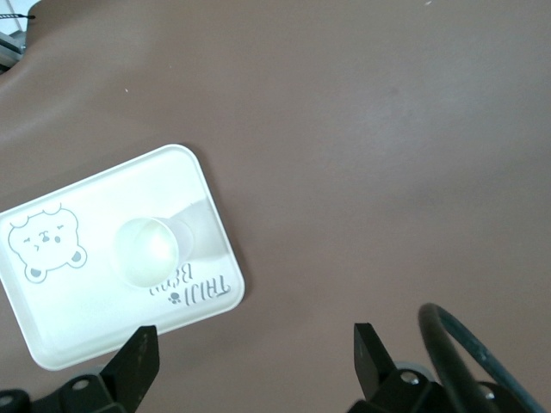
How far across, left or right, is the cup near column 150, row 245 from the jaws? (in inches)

5.8 in left

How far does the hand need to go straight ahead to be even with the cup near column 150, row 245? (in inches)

10.1 in

